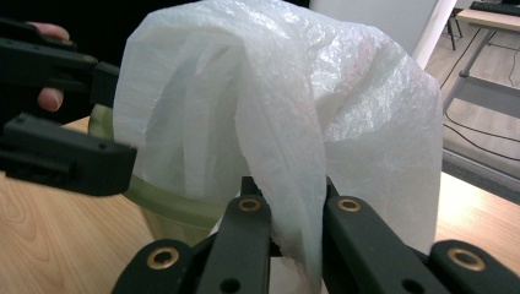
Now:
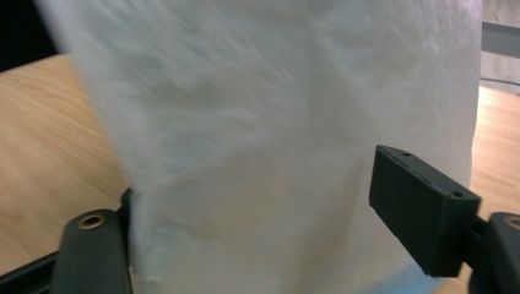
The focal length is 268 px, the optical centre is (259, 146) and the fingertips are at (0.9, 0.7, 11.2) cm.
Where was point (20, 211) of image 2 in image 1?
[62, 278]
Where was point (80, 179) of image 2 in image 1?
[111, 252]
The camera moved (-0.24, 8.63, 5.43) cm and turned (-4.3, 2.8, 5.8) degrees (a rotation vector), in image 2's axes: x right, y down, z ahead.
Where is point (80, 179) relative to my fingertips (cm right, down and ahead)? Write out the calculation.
Match in image 1: (111, 252)
Lens distortion: small
Corrected for the turn = (111, 252) rotated by (4.3, -2.8, -5.8) degrees = (109, 247)
Parallax in y = 247 - 179 = 68 px
Pixels from centre = 247 - 146 = 101 px
Depth = (focal length * move down - pixels from centre * move ahead) / parallax = (268 * 8.63 - 101 * 5.43) / 68 = (2312.84 - 548.43) / 68 = 1764.41 / 68 = 25.9 cm
Right of the camera ~ -17.5 cm
Down from the camera ~ 3.2 cm
Offset = (right, down, depth) - fingertips = (-17.5, 3.2, 25.9) - (0.9, 0.7, 11.2) = (-18.4, 2.5, 14.7) cm
Is that point where the fingertips would close? no
